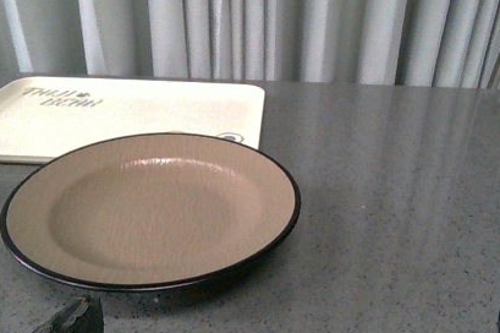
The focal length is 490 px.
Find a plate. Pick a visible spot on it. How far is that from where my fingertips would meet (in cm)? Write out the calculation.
Where the fingertips would meet: at (289, 310), depth ≈ 10.0 cm
Plate: at (150, 212), depth ≈ 39.8 cm
Ahead = object depth - fingertip depth = 39.8 - 10.0 = 29.8 cm
Right of the fingertips ≈ -9.0 cm
Down from the fingertips ≈ -1.3 cm
Distance = sqrt(ahead^2 + right^2 + down^2) = sqrt(29.8^2 + (-9.0)^2 + (-1.3)^2) = 31.2 cm
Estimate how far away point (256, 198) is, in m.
0.394
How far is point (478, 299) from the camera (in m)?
0.347
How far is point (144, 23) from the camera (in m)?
0.767
